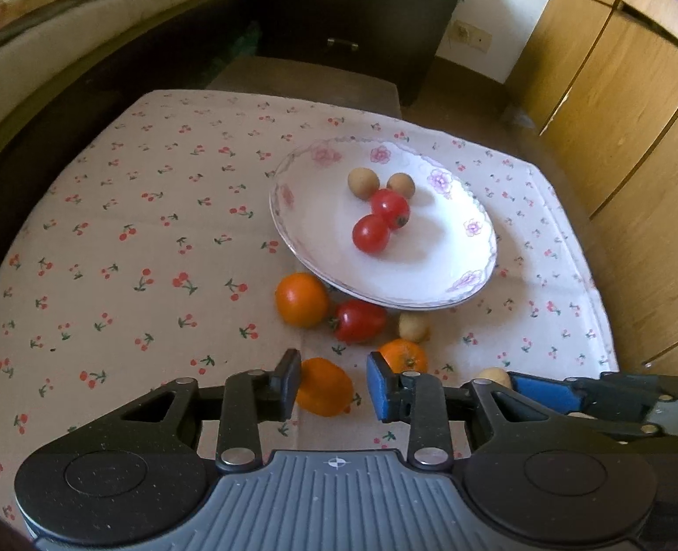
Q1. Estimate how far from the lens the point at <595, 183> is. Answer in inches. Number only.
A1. 26.4

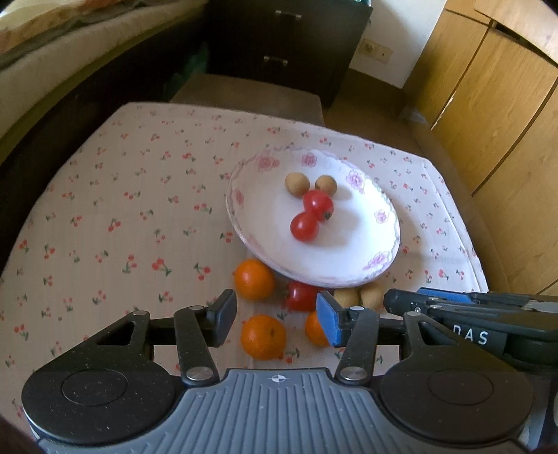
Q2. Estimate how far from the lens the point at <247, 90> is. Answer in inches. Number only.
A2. 17.6

